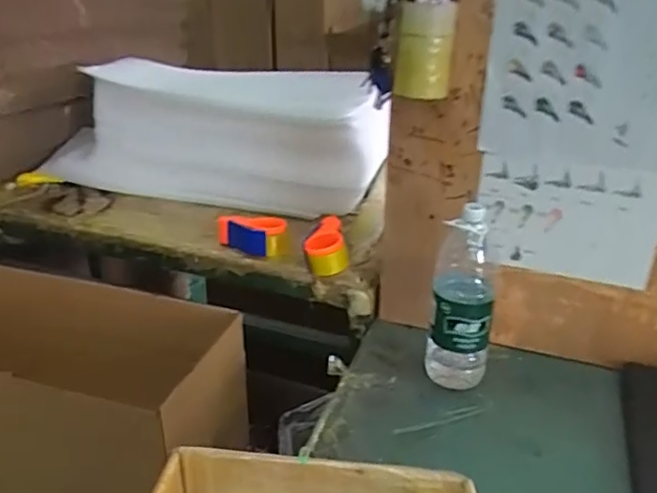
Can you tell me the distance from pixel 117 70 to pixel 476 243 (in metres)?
1.041

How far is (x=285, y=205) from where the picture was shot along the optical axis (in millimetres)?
1362

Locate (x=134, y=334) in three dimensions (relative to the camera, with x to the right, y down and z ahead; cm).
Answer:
(-42.3, 19.2, 125.9)

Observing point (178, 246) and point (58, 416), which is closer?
point (58, 416)

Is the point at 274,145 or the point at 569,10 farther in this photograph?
the point at 274,145

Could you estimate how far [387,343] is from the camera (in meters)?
1.120

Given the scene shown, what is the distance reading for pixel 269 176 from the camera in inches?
53.47

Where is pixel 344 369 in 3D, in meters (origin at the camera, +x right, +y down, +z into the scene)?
(0.029, 0.219, 1.026)

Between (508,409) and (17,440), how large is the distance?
0.865 metres

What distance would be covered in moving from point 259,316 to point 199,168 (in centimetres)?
37.9

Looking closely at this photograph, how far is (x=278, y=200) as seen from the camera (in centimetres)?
136.4

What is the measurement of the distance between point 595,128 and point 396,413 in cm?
54.8

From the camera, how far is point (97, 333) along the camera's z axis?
1284 mm

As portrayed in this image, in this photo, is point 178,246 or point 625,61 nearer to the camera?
point 625,61

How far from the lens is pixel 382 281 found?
1194 millimetres

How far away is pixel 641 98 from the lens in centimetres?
85.2

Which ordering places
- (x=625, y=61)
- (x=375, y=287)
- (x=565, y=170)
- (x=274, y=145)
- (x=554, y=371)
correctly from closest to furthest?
1. (x=625, y=61)
2. (x=565, y=170)
3. (x=554, y=371)
4. (x=375, y=287)
5. (x=274, y=145)

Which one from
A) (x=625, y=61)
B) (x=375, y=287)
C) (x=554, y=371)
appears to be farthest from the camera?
(x=375, y=287)

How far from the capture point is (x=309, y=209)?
134.9 cm

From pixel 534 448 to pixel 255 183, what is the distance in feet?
2.716

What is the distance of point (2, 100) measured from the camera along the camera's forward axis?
1316 millimetres

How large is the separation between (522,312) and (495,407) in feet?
0.632

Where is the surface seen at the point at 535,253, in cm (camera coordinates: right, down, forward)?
(35.9, 1.2, 100.4)
